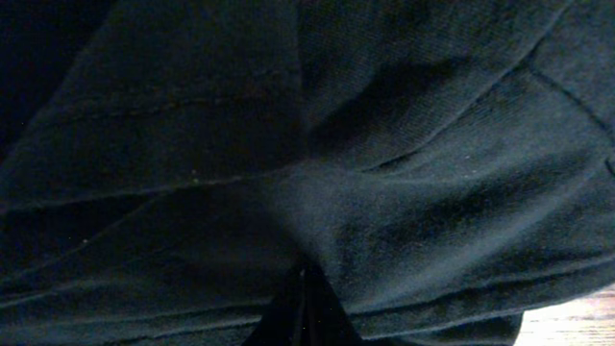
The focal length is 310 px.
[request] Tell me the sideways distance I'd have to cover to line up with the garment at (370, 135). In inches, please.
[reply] About 0.7 in to the right, I think.
